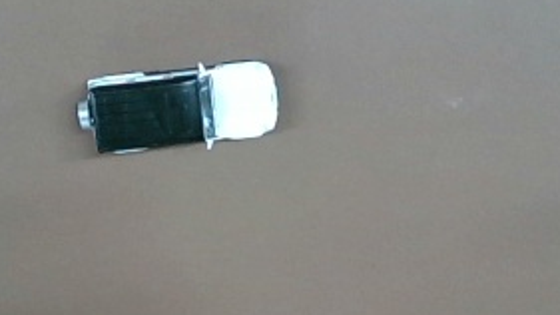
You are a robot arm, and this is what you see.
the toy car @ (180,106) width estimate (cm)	5
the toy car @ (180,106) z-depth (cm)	52
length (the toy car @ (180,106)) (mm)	134
